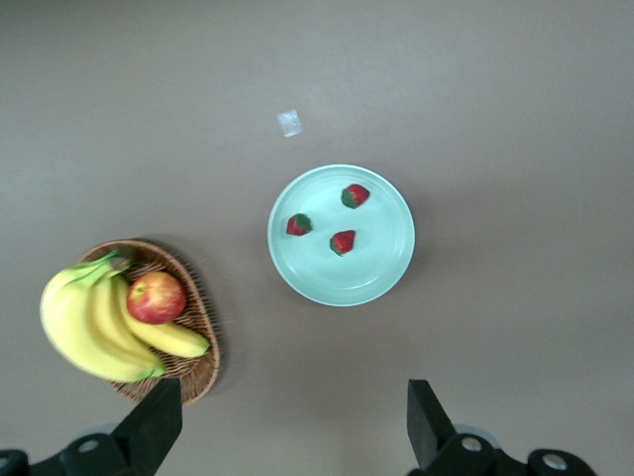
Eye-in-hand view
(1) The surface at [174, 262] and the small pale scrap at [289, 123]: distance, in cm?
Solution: 25.2 cm
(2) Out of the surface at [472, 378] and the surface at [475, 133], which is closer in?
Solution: the surface at [475, 133]
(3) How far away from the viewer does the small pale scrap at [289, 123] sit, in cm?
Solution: 51.5 cm
